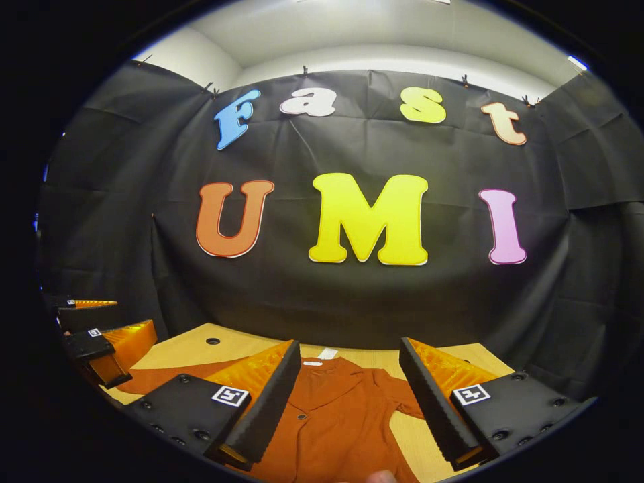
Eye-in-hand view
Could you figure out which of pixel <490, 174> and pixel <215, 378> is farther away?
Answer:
pixel <490, 174>
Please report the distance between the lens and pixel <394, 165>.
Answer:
63.1 centimetres
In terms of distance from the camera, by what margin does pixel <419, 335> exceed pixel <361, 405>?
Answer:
27.8 centimetres
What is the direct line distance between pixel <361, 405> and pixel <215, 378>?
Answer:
42.5 centimetres
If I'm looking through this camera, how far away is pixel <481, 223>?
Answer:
56.1 centimetres
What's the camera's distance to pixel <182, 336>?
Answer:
60.2 centimetres
